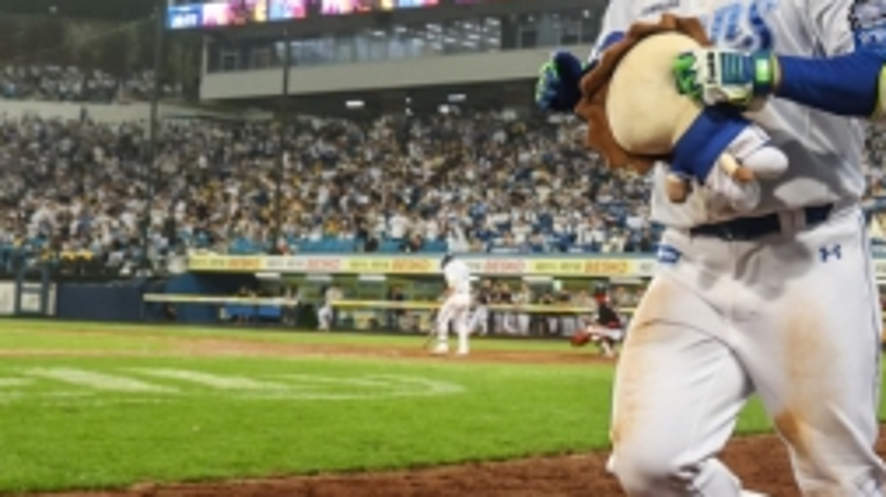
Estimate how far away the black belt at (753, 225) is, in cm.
375.3
